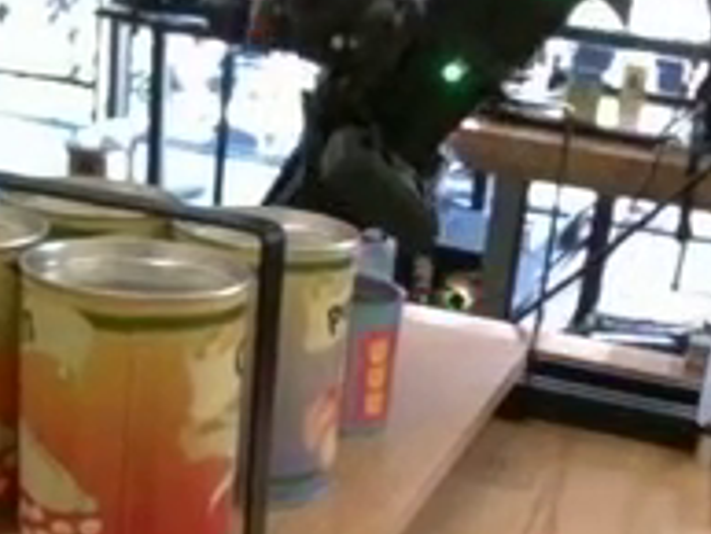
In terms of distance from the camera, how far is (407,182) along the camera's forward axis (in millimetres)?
542

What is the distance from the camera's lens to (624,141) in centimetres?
192.6

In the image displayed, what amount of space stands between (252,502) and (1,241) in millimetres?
139

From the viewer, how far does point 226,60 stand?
148.37 inches

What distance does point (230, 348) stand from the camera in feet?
1.179

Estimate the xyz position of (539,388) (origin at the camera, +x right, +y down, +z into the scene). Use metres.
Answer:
(0.108, 0.071, 0.687)

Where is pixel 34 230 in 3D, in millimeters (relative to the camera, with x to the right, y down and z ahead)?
(-100, -10, 391)

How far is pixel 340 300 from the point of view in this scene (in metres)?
0.433

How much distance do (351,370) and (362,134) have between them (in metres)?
0.111

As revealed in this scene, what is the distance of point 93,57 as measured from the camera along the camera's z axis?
4.025 metres

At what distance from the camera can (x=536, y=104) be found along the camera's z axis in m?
2.035

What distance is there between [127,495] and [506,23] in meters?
0.294

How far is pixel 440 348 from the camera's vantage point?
26.09 inches

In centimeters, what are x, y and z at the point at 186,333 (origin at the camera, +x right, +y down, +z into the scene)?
(-4.7, 2.0, 34.5)

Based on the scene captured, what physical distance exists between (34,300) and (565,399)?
1.313 ft

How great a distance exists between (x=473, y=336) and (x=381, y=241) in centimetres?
17.5

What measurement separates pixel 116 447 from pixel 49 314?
0.042 metres

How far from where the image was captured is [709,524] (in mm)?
562
